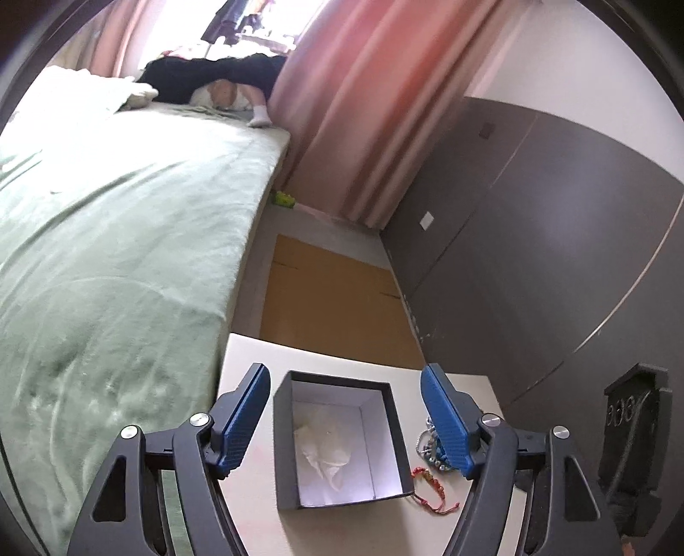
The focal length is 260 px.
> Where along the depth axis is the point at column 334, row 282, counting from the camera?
1221 millimetres
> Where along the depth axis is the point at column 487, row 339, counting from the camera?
822 millimetres
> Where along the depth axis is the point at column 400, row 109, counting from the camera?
1236 millimetres
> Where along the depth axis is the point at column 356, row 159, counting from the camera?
1417 millimetres
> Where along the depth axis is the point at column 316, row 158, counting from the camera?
1431 millimetres
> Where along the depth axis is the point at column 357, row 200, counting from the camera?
1624 millimetres
